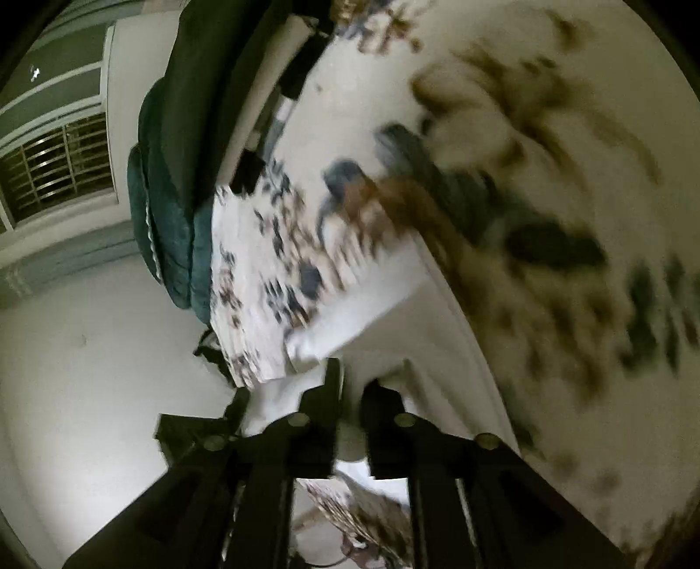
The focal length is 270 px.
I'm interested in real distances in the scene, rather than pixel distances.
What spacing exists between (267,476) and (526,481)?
68 millimetres

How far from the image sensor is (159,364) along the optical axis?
1515mm

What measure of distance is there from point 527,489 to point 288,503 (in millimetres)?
61

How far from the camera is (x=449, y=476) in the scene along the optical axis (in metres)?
0.055

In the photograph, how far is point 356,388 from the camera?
0.108 meters

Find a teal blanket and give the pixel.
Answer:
(170, 244)

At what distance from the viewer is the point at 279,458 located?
62 mm

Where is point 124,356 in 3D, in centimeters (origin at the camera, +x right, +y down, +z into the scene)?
(-155.5, 39.3, 138.9)

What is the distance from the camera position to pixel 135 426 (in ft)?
3.847

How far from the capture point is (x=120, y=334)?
1454 millimetres

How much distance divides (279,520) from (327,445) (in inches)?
1.24

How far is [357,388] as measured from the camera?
0.108 meters

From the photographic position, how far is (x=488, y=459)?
58 millimetres

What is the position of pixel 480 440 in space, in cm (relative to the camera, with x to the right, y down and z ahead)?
(4.1, 4.3, 6.6)

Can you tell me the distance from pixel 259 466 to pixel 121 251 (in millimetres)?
2650
